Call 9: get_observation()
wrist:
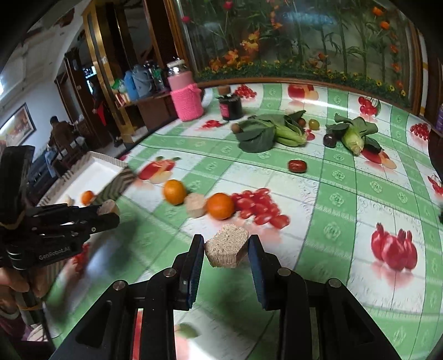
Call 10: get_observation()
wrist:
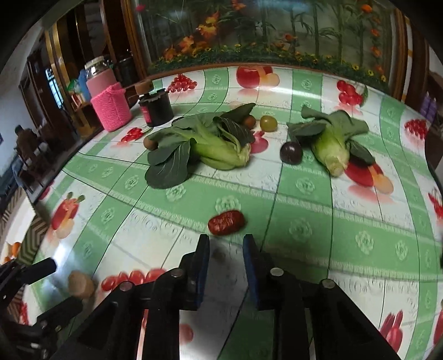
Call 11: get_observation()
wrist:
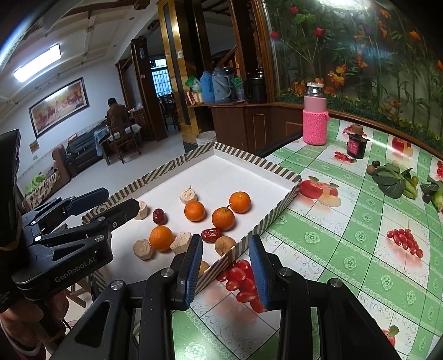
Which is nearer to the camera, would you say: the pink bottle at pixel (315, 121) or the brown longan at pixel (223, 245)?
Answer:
brown longan
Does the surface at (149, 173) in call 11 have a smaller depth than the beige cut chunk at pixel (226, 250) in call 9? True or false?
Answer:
False.
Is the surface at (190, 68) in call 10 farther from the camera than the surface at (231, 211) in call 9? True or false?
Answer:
True.
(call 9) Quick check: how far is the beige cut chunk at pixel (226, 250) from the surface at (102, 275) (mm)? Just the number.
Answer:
180
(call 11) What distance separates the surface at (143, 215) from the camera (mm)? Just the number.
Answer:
263
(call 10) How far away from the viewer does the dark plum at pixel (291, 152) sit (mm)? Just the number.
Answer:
172
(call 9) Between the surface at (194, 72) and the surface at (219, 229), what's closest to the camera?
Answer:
surface at (219, 229)
